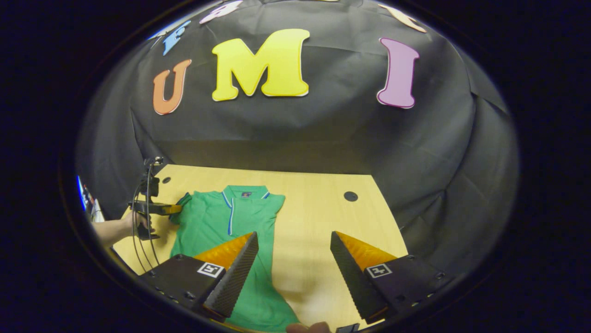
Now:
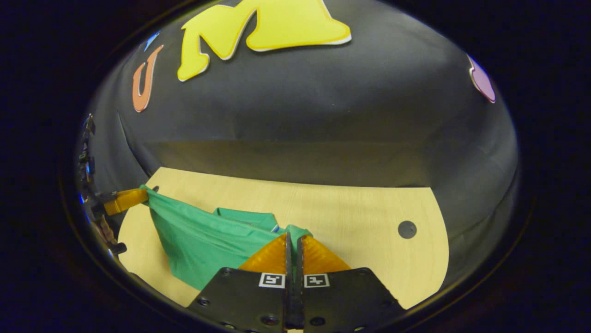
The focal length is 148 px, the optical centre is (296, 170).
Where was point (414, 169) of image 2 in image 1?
[351, 159]
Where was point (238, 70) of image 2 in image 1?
[255, 103]
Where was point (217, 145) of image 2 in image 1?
[233, 144]
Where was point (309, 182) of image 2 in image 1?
[286, 170]
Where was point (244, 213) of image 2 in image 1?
[247, 186]
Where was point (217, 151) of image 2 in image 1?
[231, 148]
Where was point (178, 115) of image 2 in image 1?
[207, 122]
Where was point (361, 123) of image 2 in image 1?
[312, 133]
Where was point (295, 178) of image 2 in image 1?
[277, 167]
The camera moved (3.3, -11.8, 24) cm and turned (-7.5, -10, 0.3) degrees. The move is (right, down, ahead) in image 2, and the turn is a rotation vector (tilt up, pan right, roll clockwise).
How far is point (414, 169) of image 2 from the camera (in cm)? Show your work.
Match in image 1: (351, 159)
Lens distortion: too large to triangulate
Depth ≈ 26.6 cm
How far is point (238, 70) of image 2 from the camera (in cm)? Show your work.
Match in image 1: (255, 103)
Lens distortion: too large to triangulate
Depth ≈ 17.2 cm
